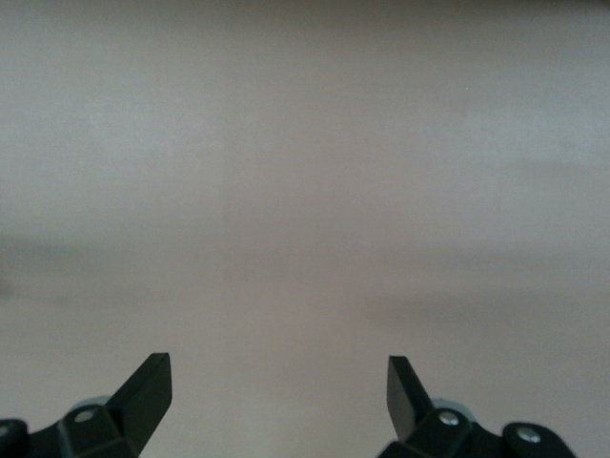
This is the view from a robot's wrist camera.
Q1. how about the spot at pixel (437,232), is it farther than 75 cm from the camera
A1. No

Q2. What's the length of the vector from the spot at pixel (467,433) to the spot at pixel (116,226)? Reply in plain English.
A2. It's about 57.9 cm.

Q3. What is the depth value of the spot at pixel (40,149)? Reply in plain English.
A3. It's 54.8 cm away.

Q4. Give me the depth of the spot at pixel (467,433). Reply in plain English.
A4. 9.9 cm from the camera.

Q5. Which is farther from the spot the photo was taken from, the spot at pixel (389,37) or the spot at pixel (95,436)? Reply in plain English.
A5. I'd go with the spot at pixel (389,37).

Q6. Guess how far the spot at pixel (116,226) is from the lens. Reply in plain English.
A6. About 56.6 cm.

